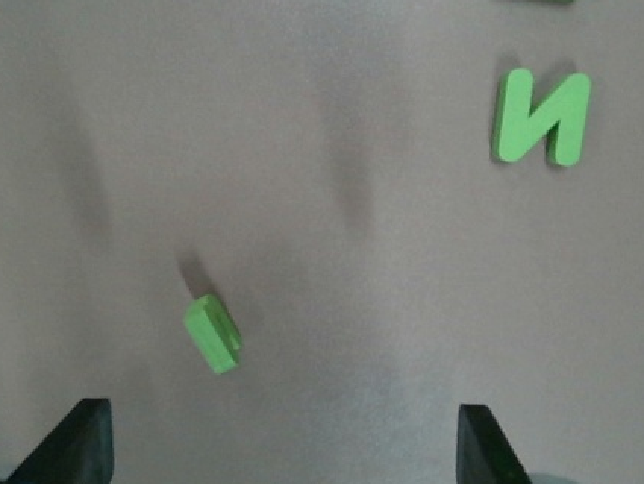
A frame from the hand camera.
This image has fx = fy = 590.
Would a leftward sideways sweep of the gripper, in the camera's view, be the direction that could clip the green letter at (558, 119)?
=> no
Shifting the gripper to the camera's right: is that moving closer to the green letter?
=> yes
